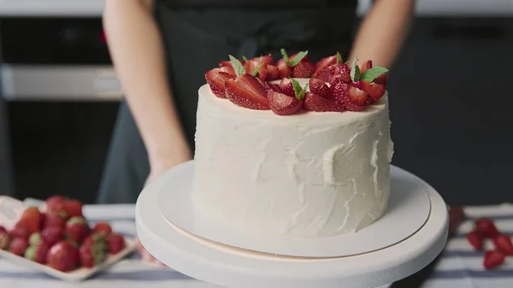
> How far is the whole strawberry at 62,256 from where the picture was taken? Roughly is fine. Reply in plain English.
Its depth is about 98 centimeters.
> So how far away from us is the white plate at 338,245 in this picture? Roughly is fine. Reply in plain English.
Its depth is about 80 centimeters.
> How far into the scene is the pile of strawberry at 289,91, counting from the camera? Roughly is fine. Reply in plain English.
I'd estimate 81 centimeters.
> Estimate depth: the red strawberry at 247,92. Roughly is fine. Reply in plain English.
I'd estimate 81 centimeters.
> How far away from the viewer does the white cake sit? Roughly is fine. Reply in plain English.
I'd estimate 80 centimeters.
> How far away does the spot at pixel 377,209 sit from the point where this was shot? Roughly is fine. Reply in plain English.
The camera is 85 centimeters from the spot at pixel 377,209.
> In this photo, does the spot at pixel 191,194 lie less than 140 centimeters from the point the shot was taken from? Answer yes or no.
Yes.
